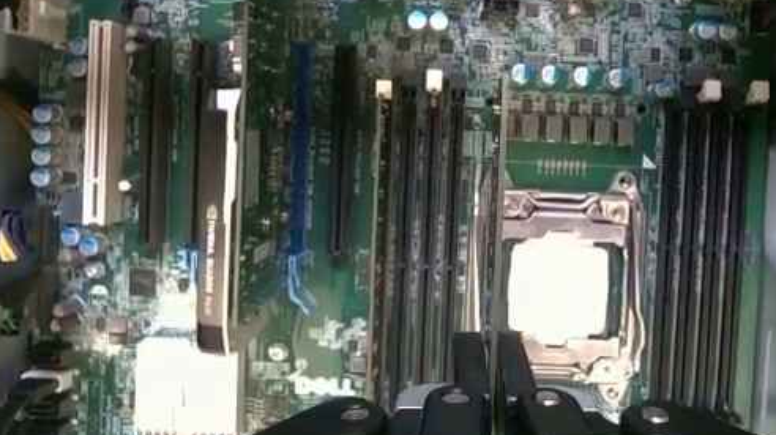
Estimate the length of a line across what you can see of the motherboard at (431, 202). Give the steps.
True size ~ 31.2 cm
Endpoints: (52, 202), (761, 202)
Apparent size = 761 - 52 = 709 px
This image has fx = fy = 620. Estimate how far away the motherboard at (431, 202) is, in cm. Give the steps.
Depth = focal length * true size / apparent size = 620 * 31.2 / 709 = 27.3 cm
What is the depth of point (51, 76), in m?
0.269
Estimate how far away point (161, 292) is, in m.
0.273
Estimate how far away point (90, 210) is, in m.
0.257
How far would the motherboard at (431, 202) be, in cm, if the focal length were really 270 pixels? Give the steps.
Depth = focal length * true size / apparent size = 270 * 31.2 / 709 = 11.9 cm
